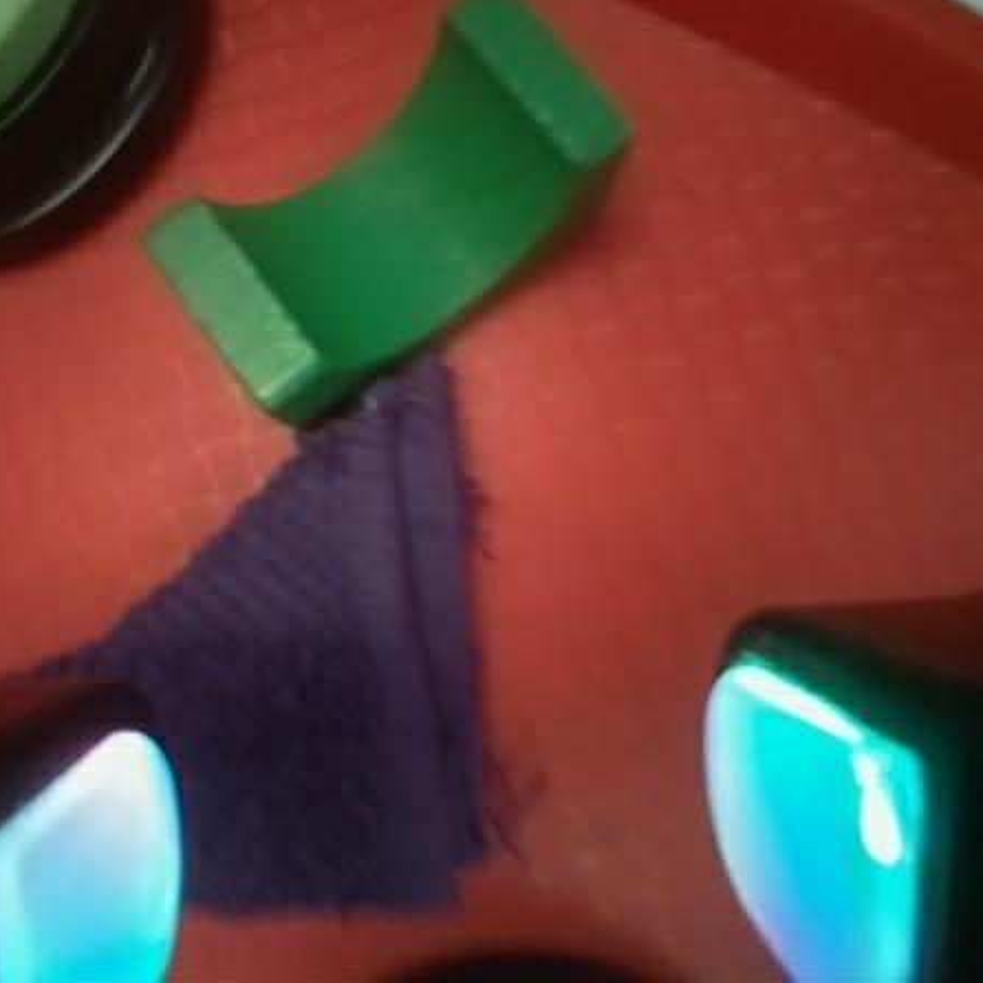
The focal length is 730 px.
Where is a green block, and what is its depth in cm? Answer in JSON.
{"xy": [404, 201], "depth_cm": 10.9}
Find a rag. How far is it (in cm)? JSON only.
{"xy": [340, 684], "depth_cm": 10.4}
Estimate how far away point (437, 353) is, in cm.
11.3
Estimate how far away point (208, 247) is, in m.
0.09
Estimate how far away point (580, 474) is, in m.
0.12
